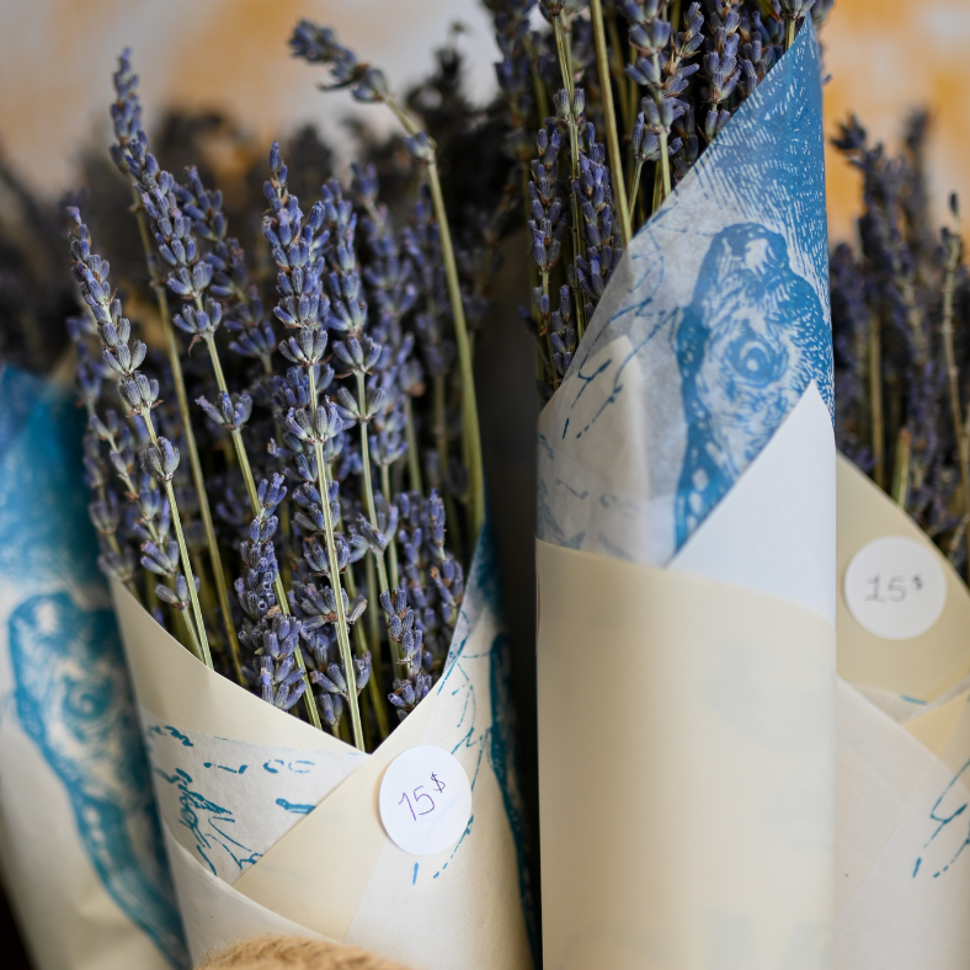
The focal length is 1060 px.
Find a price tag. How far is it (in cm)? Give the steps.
Position in the image: (895, 589)
Opposite edges: (864, 545), (926, 630)
Apparent size = sqrt((926 - 864)^2 + (630 - 545)^2) = 105 px
True size ≈ 2.5 cm
Depth = focal length * true size / apparent size = 1060 * 2.5 / 105 = 25.2 cm
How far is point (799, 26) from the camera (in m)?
0.22
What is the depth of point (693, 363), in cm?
20.5
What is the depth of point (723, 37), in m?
0.21
